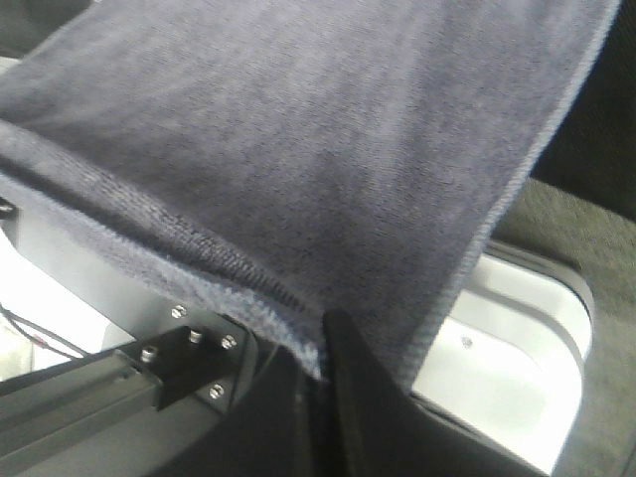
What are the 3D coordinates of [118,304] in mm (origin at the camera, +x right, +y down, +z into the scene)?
(-182, 76, 455)

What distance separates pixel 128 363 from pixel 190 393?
0.143ft

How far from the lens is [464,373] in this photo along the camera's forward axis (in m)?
0.437

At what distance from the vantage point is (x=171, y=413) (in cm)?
33.5

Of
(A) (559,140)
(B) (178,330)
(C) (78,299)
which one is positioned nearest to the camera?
(A) (559,140)

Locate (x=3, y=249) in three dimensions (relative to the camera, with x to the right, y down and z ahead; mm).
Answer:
(-338, 31, 540)

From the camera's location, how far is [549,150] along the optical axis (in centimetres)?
26.6

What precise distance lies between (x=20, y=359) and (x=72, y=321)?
0.360ft

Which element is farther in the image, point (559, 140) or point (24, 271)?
point (24, 271)

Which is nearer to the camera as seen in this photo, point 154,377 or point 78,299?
point 154,377

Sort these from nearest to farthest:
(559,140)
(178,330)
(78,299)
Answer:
(559,140) < (178,330) < (78,299)

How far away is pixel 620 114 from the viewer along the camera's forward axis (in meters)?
0.249

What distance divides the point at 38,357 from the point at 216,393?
0.308 m

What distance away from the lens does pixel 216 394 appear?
337 mm

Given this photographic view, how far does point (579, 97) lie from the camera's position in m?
0.256

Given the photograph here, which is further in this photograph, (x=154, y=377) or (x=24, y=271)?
(x=24, y=271)

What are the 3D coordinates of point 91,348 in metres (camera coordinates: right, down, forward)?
(-0.219, 0.123, 0.486)

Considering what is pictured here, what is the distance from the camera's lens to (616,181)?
0.828 ft

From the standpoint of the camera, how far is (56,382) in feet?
0.855

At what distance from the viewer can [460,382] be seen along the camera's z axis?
440 millimetres

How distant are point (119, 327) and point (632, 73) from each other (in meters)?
0.433

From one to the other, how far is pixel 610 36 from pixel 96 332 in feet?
1.538

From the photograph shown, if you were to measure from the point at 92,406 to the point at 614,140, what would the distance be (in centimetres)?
29.5
